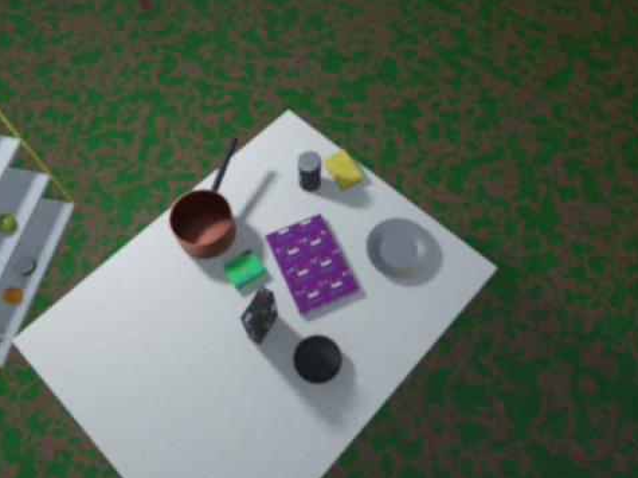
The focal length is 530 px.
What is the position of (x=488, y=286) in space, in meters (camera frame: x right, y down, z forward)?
(0.722, 0.203, 2.286)

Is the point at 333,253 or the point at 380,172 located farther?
the point at 380,172

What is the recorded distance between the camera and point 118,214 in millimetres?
2426

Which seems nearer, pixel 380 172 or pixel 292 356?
pixel 292 356

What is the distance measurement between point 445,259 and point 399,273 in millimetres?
137

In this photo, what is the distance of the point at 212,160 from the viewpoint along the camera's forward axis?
2555 mm

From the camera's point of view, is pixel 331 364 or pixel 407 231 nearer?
pixel 331 364

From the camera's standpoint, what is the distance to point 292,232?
1.465 metres

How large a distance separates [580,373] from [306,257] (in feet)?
4.475

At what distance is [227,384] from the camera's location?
1308 mm

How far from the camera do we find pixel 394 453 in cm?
200.3

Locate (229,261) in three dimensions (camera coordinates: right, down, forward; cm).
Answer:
(-24.1, 5.9, 141.9)

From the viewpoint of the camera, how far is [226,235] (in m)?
1.397

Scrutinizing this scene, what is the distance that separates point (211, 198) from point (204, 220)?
0.236ft

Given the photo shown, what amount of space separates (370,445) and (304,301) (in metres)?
0.908

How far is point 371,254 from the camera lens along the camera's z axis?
1.443m

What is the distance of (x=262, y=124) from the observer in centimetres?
264.9
